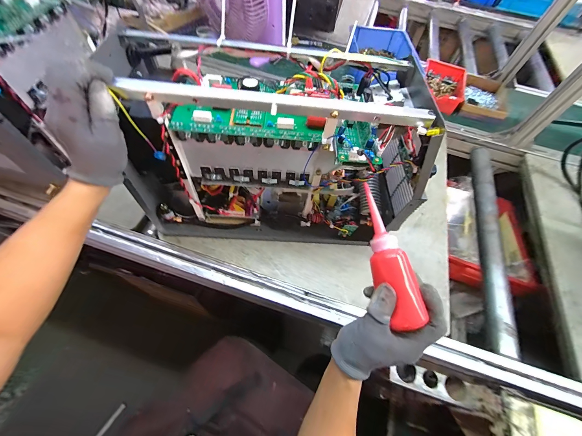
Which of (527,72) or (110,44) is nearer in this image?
(110,44)

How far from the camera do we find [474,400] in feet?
1.463

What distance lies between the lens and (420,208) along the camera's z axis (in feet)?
1.977

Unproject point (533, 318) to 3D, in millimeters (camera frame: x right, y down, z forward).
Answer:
(564, 234, 584)

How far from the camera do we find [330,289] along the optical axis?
1.592 ft

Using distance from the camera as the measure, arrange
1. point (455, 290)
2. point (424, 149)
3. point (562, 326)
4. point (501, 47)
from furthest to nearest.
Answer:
point (501, 47) → point (455, 290) → point (562, 326) → point (424, 149)

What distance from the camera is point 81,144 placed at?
0.269 meters

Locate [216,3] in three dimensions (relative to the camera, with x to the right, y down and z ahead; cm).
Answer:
(-22.6, -65.7, 76.8)

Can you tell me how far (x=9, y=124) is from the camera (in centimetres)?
40.7

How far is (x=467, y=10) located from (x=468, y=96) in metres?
0.795

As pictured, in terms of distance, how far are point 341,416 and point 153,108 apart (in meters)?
0.434

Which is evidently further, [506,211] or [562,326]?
[506,211]

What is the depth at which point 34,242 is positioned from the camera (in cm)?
28.7

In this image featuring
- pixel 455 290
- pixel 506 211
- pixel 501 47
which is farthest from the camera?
pixel 501 47

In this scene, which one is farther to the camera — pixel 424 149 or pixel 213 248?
pixel 213 248

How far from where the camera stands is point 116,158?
30.2 centimetres

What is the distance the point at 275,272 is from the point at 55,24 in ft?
2.099

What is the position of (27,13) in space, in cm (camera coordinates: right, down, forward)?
(-45.3, -35.2, 43.2)

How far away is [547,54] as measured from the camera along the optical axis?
125.5 cm

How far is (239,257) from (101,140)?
29.9cm

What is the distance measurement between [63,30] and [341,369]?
0.781 meters

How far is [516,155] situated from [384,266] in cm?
79.1

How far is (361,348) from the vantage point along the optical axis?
0.916 ft
